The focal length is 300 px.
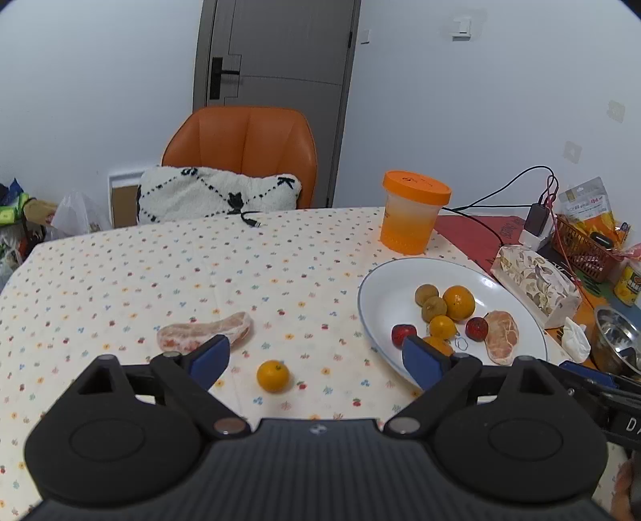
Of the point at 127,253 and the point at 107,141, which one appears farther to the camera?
the point at 107,141

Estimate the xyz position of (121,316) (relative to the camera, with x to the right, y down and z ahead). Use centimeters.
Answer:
(-19.9, 4.9, 25.3)

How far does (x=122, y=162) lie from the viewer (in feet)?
4.178

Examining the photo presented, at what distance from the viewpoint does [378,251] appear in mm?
429

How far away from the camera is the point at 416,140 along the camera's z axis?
1.150 meters

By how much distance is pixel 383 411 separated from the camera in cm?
21.0

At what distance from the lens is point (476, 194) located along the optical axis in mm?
926

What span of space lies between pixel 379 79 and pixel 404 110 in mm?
272

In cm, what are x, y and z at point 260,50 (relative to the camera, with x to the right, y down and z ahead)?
(-30.3, -114.0, 124.1)

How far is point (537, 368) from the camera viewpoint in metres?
0.077

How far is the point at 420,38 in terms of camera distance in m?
0.952

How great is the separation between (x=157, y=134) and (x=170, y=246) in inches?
51.17

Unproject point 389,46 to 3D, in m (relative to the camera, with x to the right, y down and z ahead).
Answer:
(0.351, -1.091, 1.140)

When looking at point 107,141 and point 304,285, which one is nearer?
point 304,285

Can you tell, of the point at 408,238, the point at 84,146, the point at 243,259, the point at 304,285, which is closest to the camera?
the point at 304,285

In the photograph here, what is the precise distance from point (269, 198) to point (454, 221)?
46.4 cm

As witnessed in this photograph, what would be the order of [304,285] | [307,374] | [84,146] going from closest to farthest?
1. [307,374]
2. [304,285]
3. [84,146]

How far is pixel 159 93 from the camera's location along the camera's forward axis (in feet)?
3.849

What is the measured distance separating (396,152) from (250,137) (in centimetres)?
74.2

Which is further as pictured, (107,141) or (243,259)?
(107,141)

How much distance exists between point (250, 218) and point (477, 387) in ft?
1.444

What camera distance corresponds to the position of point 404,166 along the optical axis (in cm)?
125.3

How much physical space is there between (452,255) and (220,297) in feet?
1.146
